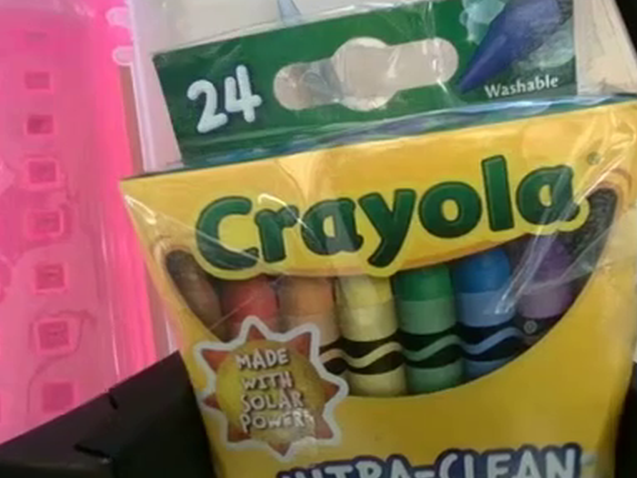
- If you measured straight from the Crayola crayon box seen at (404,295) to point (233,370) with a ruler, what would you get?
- 1.0 inches.
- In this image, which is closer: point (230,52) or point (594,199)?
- Point (594,199).
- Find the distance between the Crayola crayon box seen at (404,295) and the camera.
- 2.8 inches.
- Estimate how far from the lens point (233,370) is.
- 3.0 inches.
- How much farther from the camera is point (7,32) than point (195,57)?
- 3.9 inches.
